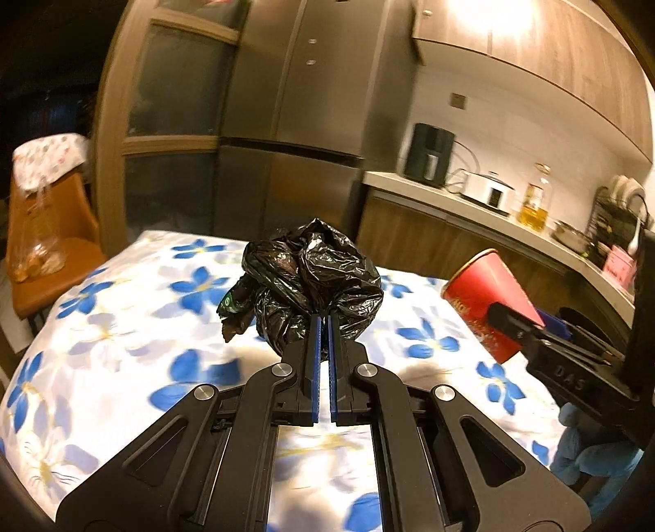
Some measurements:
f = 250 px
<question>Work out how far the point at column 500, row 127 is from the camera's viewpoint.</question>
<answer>991 millimeters, roughly.</answer>
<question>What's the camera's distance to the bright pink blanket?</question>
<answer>I can't find the bright pink blanket in this picture.</answer>
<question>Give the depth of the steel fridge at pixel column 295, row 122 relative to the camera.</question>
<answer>The camera is 835 millimeters from the steel fridge at pixel column 295, row 122.</answer>
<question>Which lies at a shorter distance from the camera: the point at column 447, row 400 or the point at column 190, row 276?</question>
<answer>That's the point at column 447, row 400.</answer>
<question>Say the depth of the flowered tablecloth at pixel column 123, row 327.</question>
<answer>206 millimeters, roughly.</answer>
